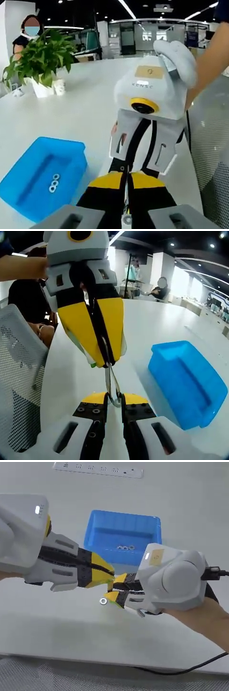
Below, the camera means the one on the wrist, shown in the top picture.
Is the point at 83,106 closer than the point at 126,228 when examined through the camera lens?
No

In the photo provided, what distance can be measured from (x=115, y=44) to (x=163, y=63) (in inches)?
214.14

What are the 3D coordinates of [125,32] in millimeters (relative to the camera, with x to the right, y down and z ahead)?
(379, -3103, 4615)

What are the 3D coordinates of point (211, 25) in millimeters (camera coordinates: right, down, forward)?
(3900, -3640, 3807)

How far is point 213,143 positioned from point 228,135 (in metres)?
0.04

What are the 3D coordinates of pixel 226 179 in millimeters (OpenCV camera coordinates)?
(203, 123, 175)

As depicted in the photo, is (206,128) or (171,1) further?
(171,1)

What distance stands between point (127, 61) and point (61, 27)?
4.31m

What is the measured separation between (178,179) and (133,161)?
0.359 feet

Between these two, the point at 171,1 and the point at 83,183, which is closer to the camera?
the point at 83,183

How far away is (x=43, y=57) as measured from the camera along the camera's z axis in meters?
0.49

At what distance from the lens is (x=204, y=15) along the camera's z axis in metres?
3.57

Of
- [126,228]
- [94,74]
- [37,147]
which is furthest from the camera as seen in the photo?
[94,74]

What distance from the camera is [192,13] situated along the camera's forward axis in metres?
3.66

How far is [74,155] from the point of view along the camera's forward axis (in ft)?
0.86

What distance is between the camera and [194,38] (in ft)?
13.94

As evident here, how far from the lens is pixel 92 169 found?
25.9 cm

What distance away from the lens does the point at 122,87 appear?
123 millimetres

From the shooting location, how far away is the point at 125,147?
16.9cm

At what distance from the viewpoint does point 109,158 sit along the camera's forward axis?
281 millimetres

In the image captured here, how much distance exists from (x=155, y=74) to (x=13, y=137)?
0.47 m

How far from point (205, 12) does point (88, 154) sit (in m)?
5.99

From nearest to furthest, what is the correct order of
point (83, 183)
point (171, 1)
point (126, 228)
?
point (126, 228) < point (83, 183) < point (171, 1)
